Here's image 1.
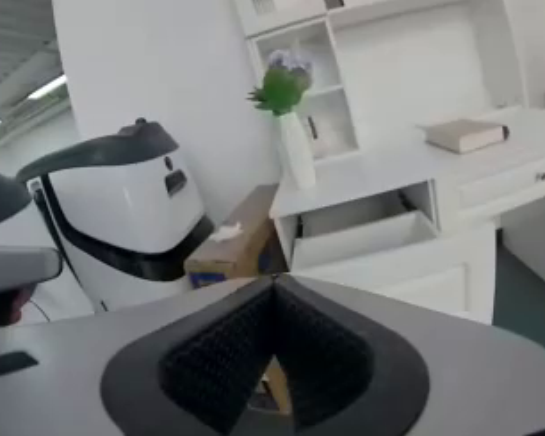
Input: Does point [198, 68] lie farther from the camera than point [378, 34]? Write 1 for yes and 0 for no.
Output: 1
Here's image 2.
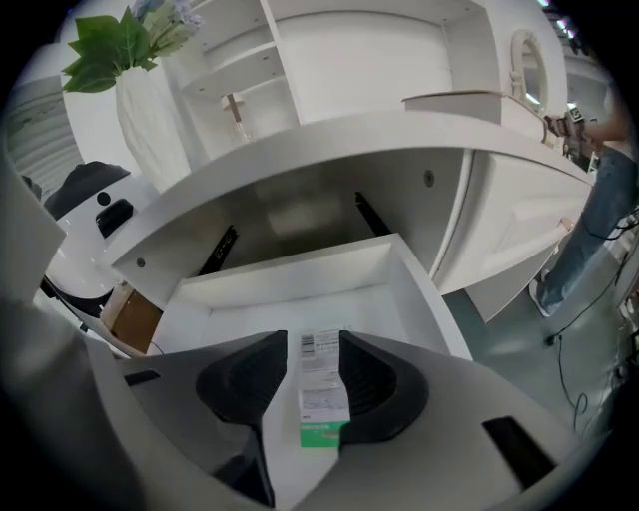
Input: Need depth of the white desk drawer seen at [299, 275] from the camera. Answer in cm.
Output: Looks like 18.2 centimetres.
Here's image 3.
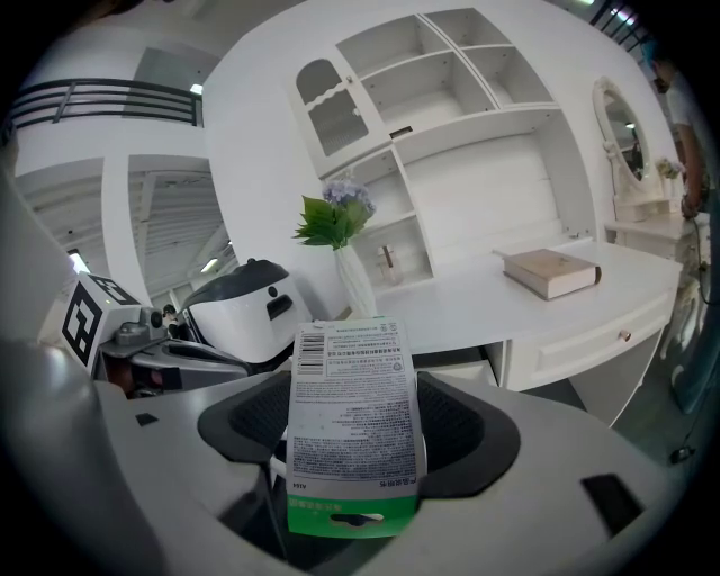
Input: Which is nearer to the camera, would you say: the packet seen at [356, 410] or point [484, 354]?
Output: That's the packet seen at [356, 410].
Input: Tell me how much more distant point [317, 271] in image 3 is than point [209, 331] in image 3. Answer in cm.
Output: 46.1 centimetres, approximately.
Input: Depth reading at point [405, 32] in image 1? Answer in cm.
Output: Its depth is about 87.4 centimetres.
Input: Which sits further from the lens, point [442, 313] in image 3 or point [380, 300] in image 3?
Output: The farther one is point [380, 300] in image 3.
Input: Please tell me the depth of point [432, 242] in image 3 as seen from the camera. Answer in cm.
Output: The depth is 74.7 centimetres.
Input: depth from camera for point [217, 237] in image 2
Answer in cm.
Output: Roughly 33.5 centimetres.
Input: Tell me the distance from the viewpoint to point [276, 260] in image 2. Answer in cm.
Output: Somewhere near 17.8 centimetres.
